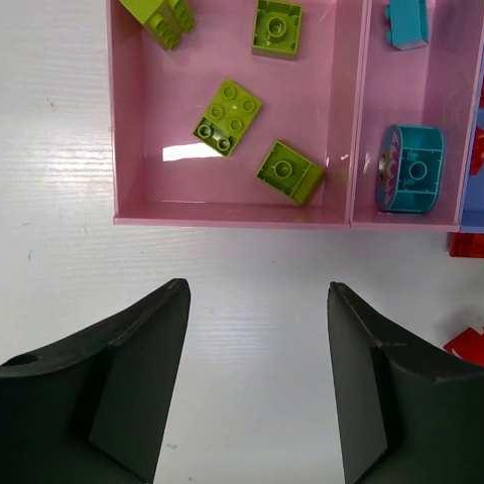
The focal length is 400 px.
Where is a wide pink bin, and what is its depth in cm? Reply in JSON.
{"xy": [322, 95], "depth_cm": 30.3}
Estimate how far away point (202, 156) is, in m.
0.309
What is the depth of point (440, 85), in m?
0.286
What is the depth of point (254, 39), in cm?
27.7
